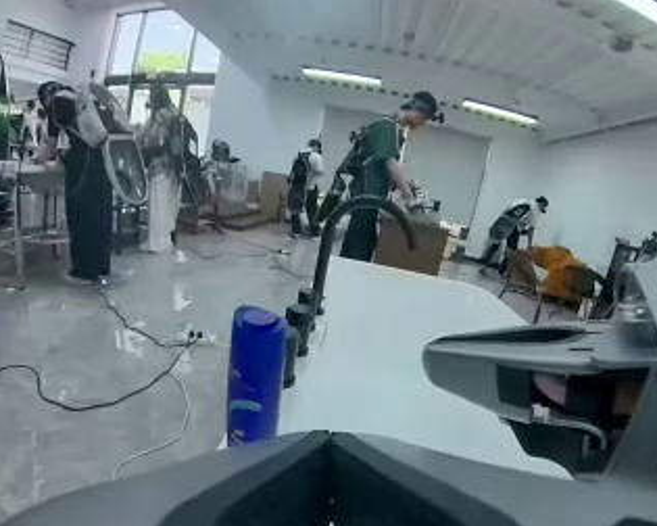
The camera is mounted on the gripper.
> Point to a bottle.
255,370
